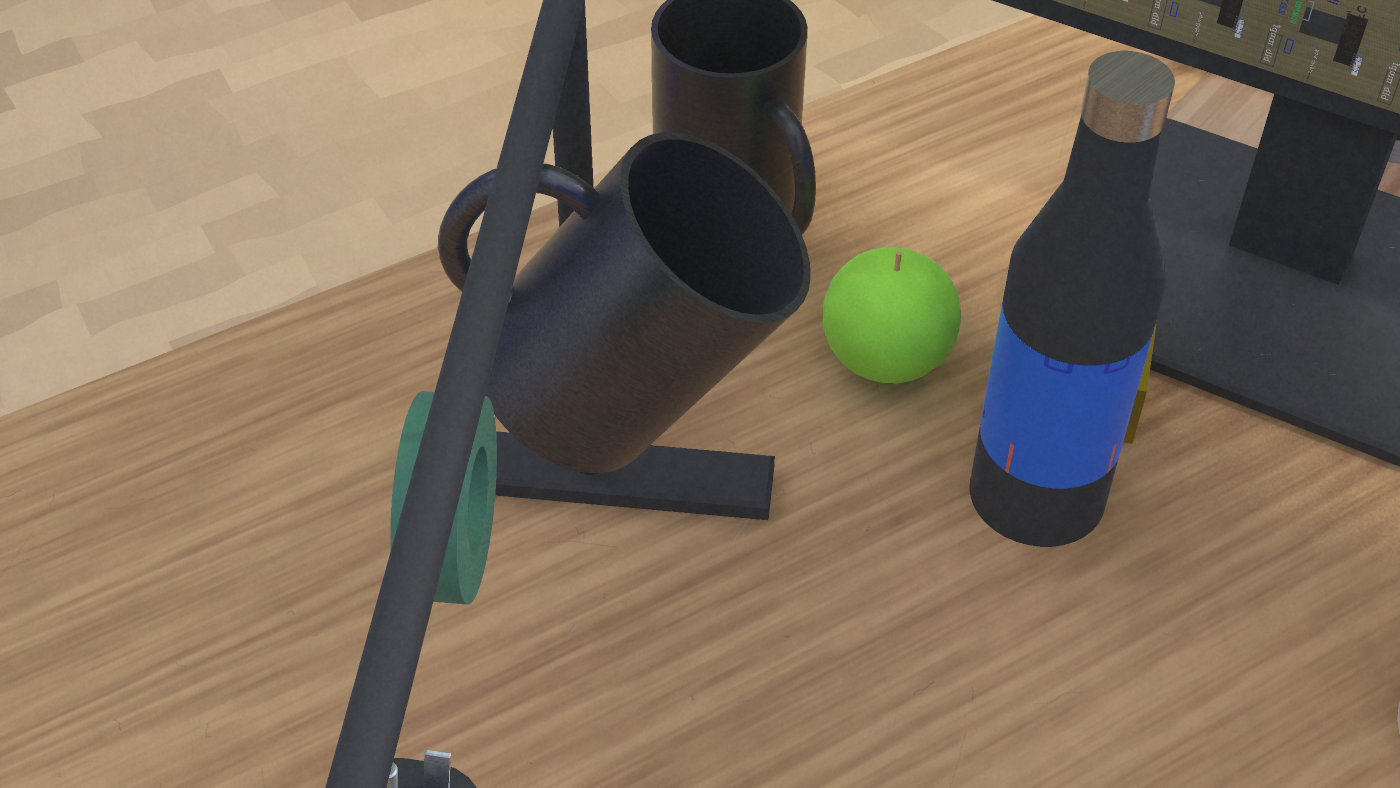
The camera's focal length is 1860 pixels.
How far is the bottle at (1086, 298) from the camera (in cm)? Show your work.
Physical size ≈ 5.8 cm
Edges: (1007, 278), (1156, 317)
Apparent size = √((1156 - 1007)² + (317 - 278)²) = 154 px
Depth = focal length · physical size / apparent size = 1860 · 5.8 / 154 = 70.1 cm
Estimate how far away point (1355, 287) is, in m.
0.894
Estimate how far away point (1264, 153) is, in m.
0.867
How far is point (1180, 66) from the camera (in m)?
1.025
